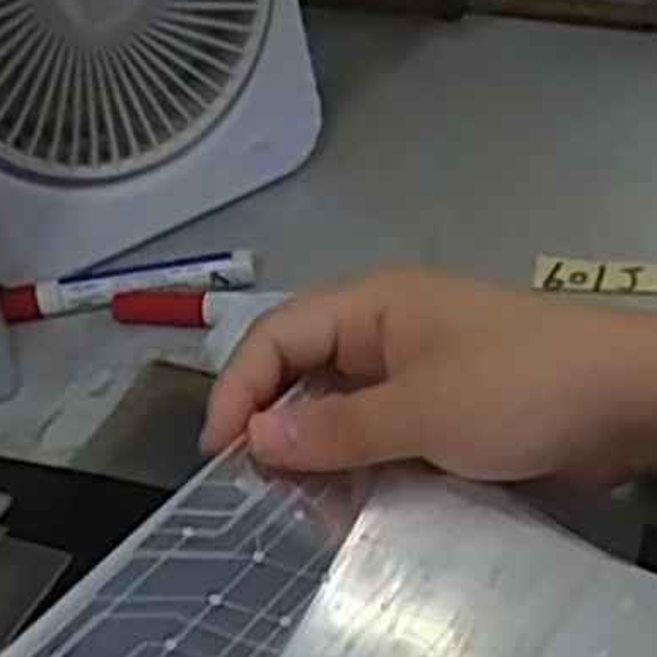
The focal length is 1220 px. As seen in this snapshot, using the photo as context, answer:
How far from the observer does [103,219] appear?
606 millimetres

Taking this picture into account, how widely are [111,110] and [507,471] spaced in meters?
0.304

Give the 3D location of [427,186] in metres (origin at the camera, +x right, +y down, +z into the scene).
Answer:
(0.051, -0.071, 0.630)

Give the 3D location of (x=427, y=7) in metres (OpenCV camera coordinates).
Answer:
(0.064, -0.199, 0.791)

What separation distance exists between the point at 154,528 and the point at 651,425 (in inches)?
5.92

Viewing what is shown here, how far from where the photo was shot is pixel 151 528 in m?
0.349

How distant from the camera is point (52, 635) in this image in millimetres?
327

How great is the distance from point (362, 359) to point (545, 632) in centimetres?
10.1

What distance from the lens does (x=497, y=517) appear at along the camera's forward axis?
14.67 inches

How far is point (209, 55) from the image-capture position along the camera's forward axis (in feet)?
1.944

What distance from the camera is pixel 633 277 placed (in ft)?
1.779

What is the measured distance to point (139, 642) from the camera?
33.0 cm

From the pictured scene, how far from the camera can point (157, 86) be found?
1.913ft

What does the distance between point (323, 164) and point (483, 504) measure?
1.063ft

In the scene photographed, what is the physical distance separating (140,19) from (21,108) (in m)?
0.071

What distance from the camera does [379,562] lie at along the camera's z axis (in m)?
0.371

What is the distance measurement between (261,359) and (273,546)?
57mm

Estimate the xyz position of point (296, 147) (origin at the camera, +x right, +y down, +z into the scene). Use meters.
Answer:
(-0.016, -0.093, 0.656)
